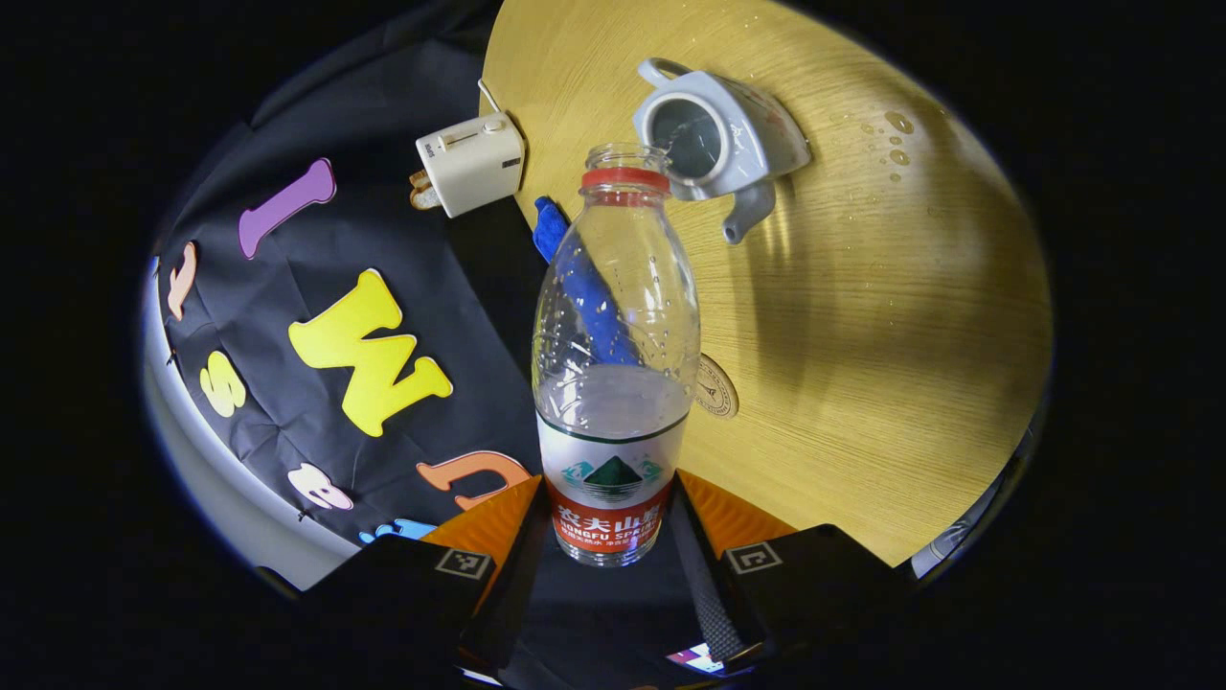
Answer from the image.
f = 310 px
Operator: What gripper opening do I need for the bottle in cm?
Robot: 5.7 centimetres
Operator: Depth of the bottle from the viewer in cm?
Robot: 9.2 centimetres
